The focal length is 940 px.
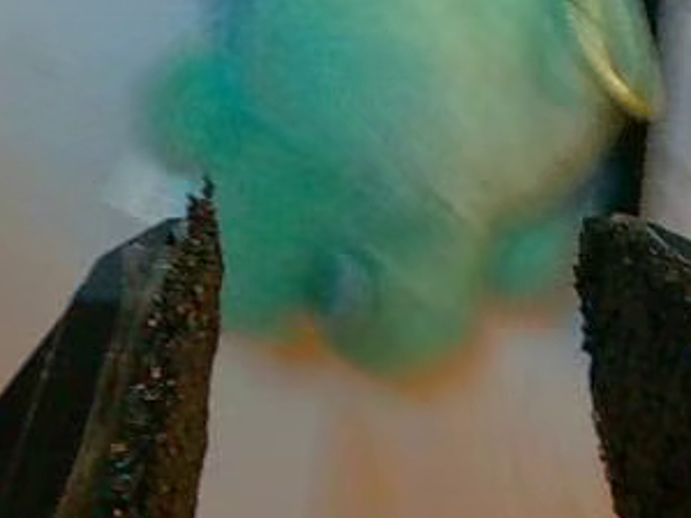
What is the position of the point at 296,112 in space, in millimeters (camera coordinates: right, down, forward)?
(-7, -22, 139)

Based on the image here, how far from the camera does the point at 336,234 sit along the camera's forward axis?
0.476 feet

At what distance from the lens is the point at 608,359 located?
0.348ft

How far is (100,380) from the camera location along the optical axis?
7.9 cm

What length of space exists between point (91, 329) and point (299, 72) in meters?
0.07

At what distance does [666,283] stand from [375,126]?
0.05m

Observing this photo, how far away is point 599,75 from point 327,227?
4.6 centimetres

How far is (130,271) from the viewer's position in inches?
3.52

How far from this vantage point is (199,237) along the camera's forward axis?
0.10 m

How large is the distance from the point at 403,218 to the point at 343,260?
13 millimetres

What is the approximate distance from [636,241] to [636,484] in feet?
0.08

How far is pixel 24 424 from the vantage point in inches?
2.96

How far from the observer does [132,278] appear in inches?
3.48

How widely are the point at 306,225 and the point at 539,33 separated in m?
0.05

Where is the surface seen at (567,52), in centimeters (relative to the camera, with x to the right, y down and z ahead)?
(3.1, -2.9, 12.8)

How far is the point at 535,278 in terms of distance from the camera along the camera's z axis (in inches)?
6.19

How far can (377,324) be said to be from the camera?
0.505 ft

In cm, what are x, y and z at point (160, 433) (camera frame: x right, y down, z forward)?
(-1.5, 1.4, 7.9)
